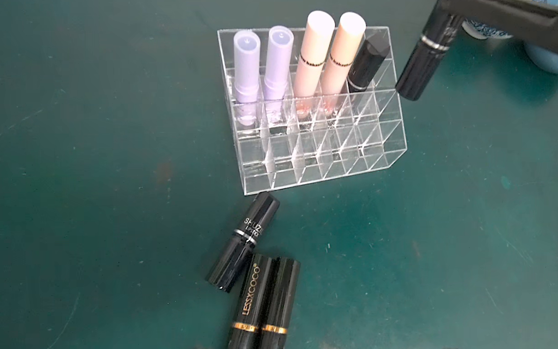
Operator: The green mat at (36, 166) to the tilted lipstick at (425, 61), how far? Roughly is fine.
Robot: I'd say 0.29 m.
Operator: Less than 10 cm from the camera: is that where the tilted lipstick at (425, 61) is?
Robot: no
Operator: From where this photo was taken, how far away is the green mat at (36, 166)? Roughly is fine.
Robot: Estimated at 0.26 m.
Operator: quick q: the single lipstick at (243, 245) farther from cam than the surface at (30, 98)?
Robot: no
